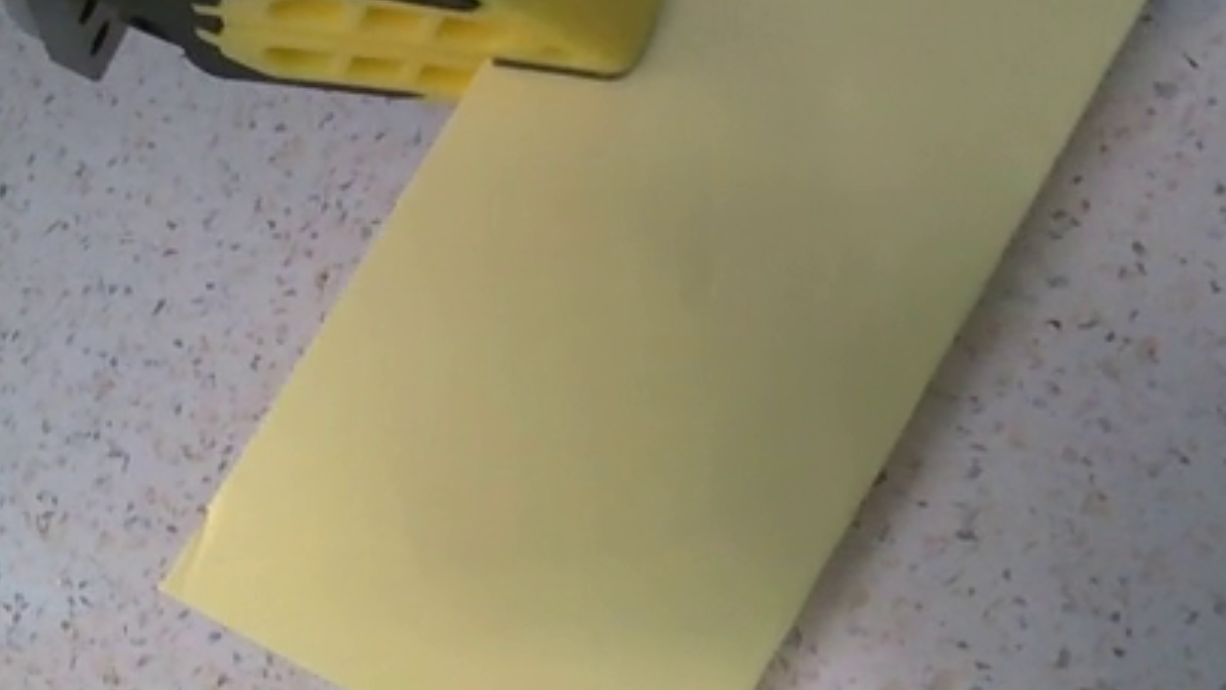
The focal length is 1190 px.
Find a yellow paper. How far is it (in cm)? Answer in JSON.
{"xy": [549, 485], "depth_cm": 19.3}
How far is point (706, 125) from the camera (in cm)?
19.5
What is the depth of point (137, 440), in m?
0.284
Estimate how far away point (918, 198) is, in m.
0.201
